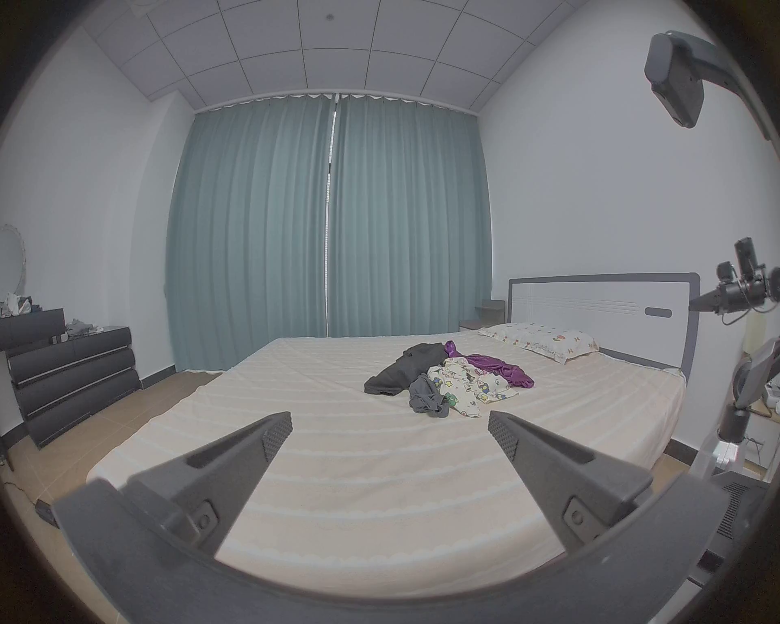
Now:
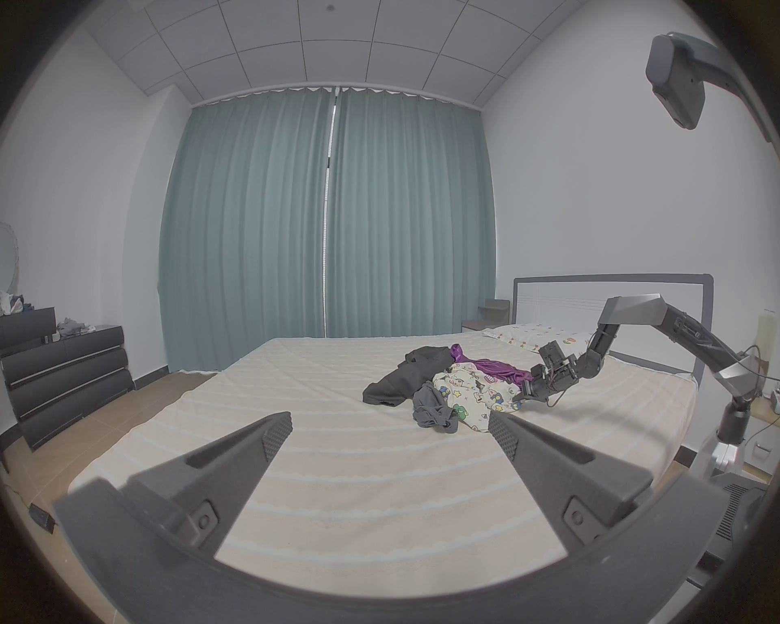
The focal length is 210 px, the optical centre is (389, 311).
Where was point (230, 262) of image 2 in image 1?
[235, 265]
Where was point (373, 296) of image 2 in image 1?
[373, 297]
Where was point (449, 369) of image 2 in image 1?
[442, 363]
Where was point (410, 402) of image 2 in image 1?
[406, 392]
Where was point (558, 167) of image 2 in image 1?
[551, 171]
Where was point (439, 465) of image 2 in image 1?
[430, 443]
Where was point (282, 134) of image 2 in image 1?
[284, 141]
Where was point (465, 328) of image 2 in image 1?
[462, 327]
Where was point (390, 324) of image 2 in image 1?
[389, 324]
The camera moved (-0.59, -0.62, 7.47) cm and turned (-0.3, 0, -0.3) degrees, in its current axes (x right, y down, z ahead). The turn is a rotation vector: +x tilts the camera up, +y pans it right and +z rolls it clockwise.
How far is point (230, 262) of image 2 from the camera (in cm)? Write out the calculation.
In image 1: (235, 265)
Lens distortion: too large to triangulate
Depth ≈ 152.6 cm
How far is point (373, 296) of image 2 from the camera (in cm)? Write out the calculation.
In image 1: (373, 297)
Lens distortion: small
Corrected for the turn = (373, 297) rotated by (0.3, 0, 0.3) degrees = (373, 296)
Shift in x = 373 - 373 = 0 px, too small to triangulate
Depth ≈ 177.1 cm
